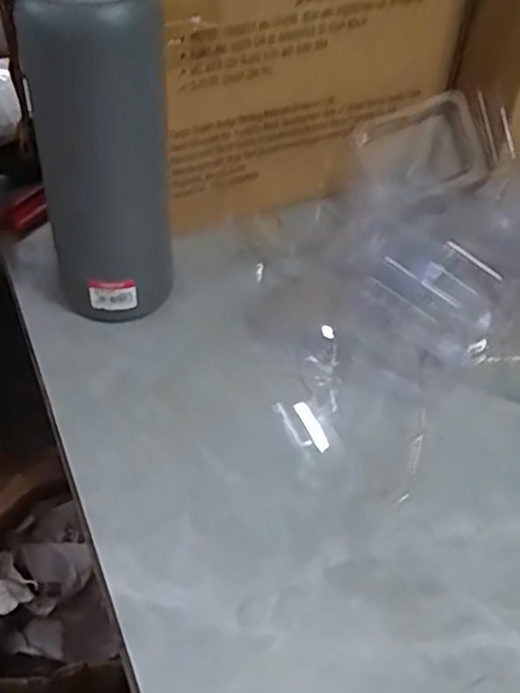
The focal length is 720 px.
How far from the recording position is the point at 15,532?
707 mm

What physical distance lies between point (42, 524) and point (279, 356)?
377 mm

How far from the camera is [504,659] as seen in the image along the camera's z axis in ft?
1.18

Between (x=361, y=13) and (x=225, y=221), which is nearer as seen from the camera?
(x=361, y=13)

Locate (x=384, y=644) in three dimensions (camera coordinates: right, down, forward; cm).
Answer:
(6.2, 15.1, 36.0)

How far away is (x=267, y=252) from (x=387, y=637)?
1.038 ft

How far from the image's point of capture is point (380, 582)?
384mm

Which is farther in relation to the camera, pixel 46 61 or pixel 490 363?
pixel 490 363

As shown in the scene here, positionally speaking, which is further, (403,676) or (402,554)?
(402,554)

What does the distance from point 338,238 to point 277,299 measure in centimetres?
8.4

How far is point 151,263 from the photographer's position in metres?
0.51

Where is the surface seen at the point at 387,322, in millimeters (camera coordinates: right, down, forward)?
(90, -16, 525)

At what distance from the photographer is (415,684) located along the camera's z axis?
347 mm

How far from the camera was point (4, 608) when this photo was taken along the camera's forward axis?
61.7cm

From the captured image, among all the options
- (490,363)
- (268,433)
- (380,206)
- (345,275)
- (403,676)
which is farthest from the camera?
(380,206)

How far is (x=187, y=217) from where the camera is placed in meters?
0.59

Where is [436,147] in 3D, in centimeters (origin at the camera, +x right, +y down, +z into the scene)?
(15.7, -17.8, 67.6)

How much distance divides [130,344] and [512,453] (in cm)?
26.4

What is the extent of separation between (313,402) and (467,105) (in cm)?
30.9

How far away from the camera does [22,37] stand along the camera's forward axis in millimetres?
401

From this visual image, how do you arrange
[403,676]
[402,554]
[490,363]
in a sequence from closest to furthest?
[403,676] < [402,554] < [490,363]

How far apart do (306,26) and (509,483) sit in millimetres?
348

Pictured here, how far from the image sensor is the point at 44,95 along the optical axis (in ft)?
1.41
